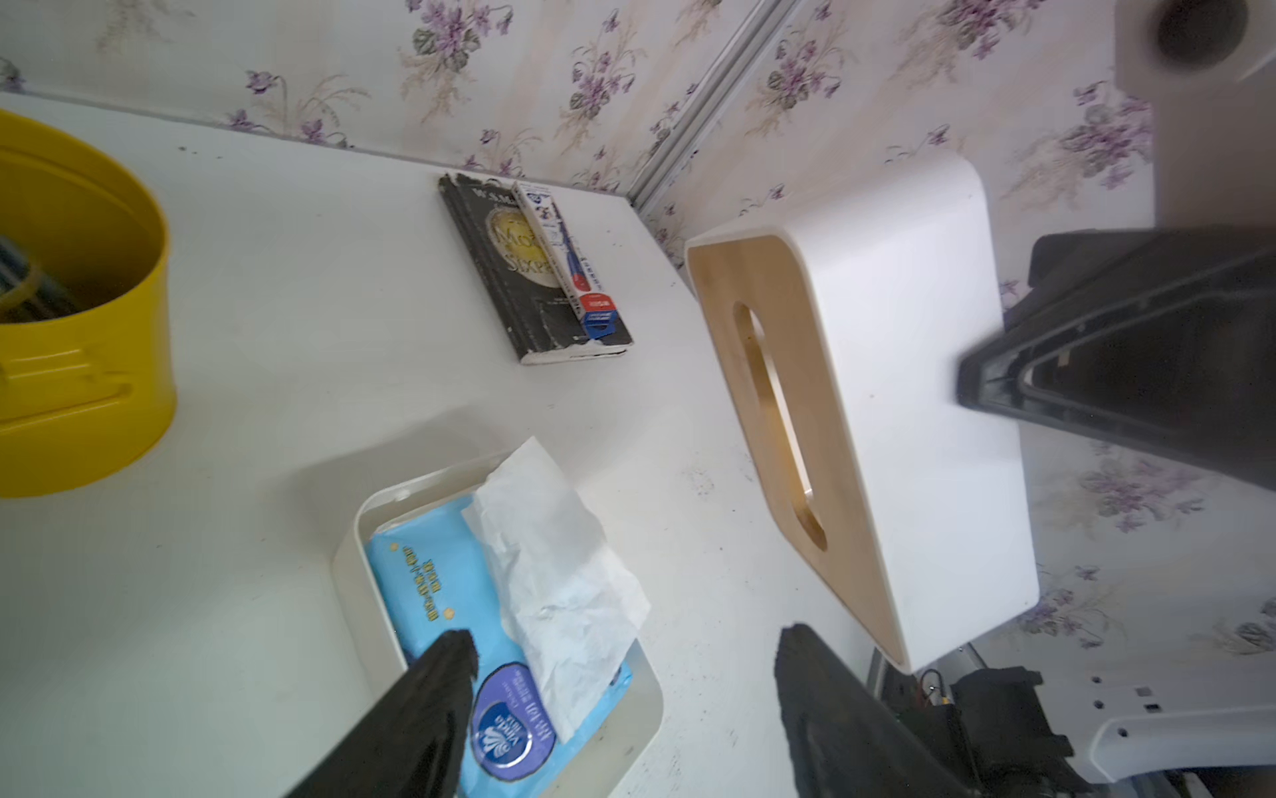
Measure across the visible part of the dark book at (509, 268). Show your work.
Real size ≈ 22.7 cm
Edges: (439, 185), (586, 358)
Size in the image = √((586 − 439)² + (358 − 185)²) = 227 px
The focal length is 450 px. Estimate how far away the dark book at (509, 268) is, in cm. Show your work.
Depth = focal length × real size ÷ size in the image = 450 × 22.7 ÷ 227 = 45.0 cm
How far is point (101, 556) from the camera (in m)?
0.199
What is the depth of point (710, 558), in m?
0.439
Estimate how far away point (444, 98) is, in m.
0.481
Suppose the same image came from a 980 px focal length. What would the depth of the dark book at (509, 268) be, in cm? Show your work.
Depth = focal length × real size ÷ size in the image = 980 × 22.7 ÷ 227 = 98.0 cm
